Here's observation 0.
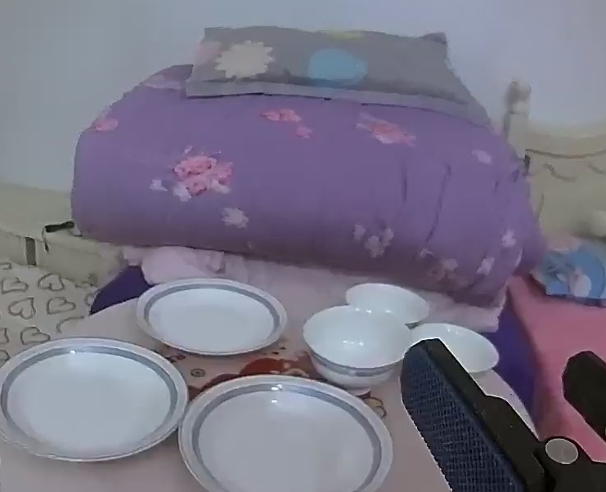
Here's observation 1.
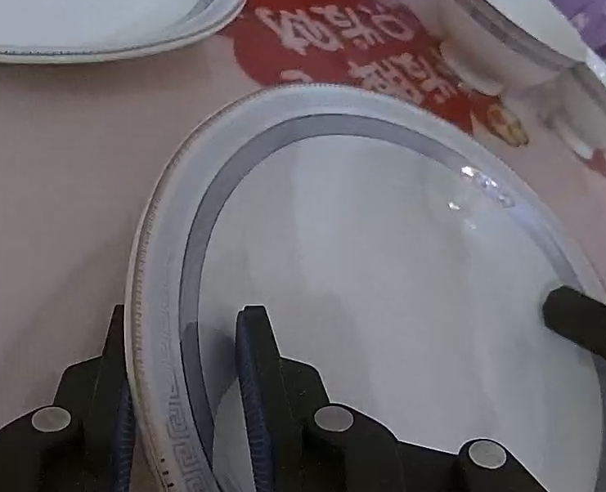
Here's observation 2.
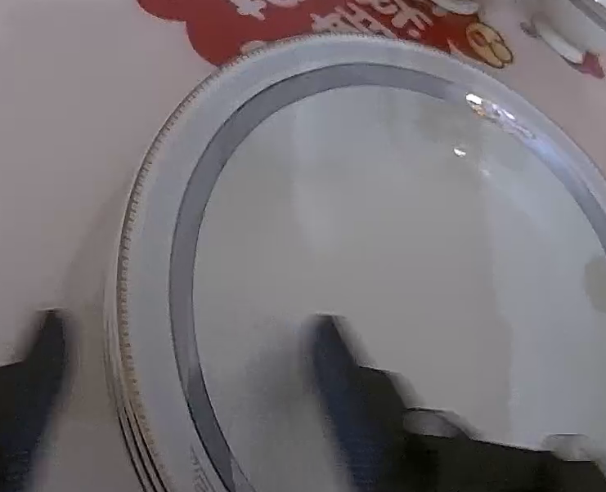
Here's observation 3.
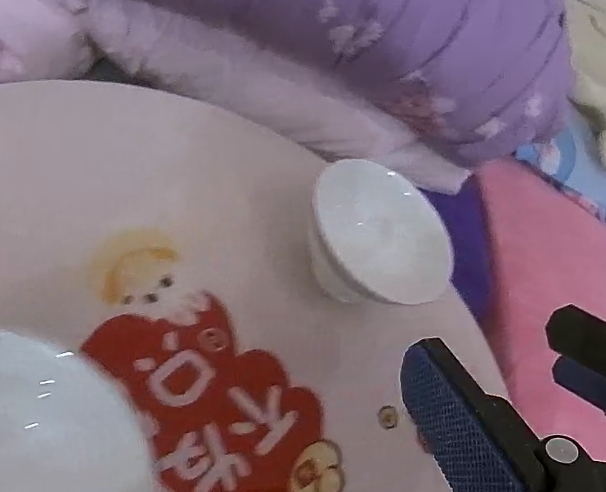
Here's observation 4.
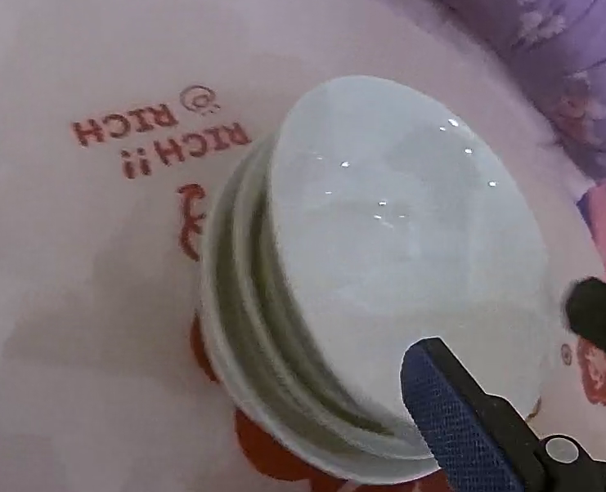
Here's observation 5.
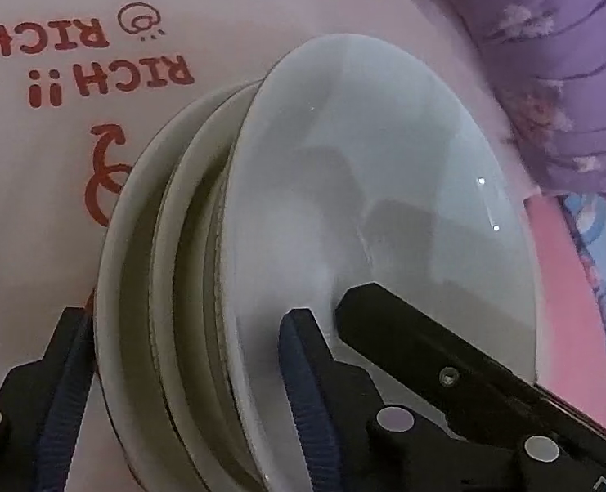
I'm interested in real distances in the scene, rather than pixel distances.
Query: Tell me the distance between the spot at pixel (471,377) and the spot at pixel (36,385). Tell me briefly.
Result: My estimate is 0.10 m.
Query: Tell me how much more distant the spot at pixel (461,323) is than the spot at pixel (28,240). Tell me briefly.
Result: Around 0.04 m, I think.
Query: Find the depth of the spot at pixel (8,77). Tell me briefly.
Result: 0.14 m.
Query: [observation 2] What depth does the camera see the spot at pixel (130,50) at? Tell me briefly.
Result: 0.21 m, roughly.
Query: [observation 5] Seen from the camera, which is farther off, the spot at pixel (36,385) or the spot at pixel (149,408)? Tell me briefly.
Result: Farther: the spot at pixel (149,408)
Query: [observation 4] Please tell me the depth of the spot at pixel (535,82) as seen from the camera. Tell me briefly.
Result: I'd estimate 0.62 m.
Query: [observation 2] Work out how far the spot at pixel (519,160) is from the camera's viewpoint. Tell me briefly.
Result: Roughly 0.21 m.
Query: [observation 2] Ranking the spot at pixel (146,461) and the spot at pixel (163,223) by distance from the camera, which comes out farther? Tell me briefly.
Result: The spot at pixel (163,223), by depth.
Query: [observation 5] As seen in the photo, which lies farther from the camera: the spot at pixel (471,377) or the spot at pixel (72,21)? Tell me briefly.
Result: The spot at pixel (72,21), I'd say.
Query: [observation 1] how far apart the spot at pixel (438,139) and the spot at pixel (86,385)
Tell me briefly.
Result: Just about 0.15 m.
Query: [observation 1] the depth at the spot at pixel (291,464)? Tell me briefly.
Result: Roughly 0.07 m.
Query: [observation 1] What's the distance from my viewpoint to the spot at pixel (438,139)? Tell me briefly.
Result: That's 0.18 m.
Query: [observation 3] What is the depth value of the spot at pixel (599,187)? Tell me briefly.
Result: Somewhere near 1.06 m.
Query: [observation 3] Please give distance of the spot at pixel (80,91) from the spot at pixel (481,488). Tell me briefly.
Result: ~0.37 m
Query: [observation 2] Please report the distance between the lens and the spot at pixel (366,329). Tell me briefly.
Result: The depth is 0.17 m.
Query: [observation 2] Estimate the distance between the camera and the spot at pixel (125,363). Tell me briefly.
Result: The spot at pixel (125,363) sits about 0.10 m away.
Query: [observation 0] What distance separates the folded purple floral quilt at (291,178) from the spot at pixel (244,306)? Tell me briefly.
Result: Approximately 0.45 m.
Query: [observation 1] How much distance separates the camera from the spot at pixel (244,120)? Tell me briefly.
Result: The camera is 0.15 m from the spot at pixel (244,120).
